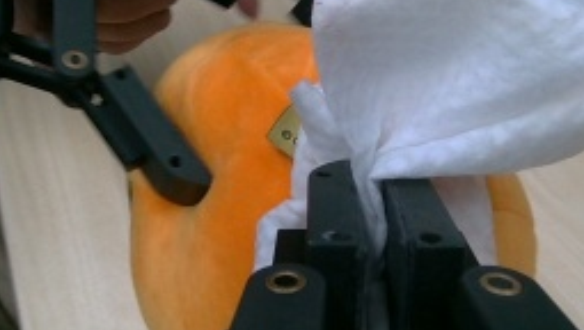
1. Which sits further from the lens, the spot at x=188, y=163 or the spot at x=111, y=182?
Looks like the spot at x=111, y=182.
2. Check which of the spot at x=559, y=200 and the spot at x=365, y=83 is farther from the camera.
The spot at x=559, y=200 is deeper.
3. the depth at the spot at x=356, y=260 (centimeters)?
The camera is 7.3 centimetres from the spot at x=356, y=260.
4. How far is the spot at x=314, y=127 from where the picture was taken (centimeters)?
Approximately 10.5 centimetres.
